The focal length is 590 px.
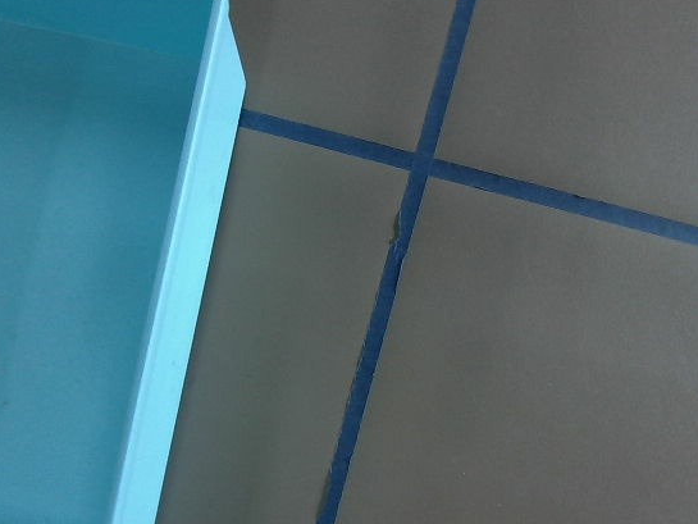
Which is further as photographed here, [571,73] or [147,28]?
[571,73]

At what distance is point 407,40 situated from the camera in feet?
1.094

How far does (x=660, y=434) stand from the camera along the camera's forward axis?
330mm

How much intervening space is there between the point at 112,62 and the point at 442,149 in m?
0.191

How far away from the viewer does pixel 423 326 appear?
33.2 cm

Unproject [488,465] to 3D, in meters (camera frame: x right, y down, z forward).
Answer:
(0.078, 0.114, 0.330)

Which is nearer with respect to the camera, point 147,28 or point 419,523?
point 147,28

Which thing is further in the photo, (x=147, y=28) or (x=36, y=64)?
(x=36, y=64)

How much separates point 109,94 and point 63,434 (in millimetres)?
193

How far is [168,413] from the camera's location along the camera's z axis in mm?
304

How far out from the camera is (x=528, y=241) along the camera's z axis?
33.2cm

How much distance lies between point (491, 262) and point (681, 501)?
0.172 m

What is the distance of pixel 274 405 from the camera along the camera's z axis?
1.087 ft

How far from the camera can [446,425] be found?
0.331 meters

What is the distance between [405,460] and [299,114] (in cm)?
20.3

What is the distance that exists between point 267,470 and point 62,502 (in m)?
0.117

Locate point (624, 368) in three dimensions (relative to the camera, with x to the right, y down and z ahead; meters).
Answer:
(0.154, 0.059, 0.331)

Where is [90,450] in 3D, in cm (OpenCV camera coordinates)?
(-14.5, 10.6, 32.9)

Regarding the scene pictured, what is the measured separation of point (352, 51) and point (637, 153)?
168 mm

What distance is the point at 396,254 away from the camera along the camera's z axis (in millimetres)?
332

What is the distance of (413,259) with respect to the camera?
0.332 metres
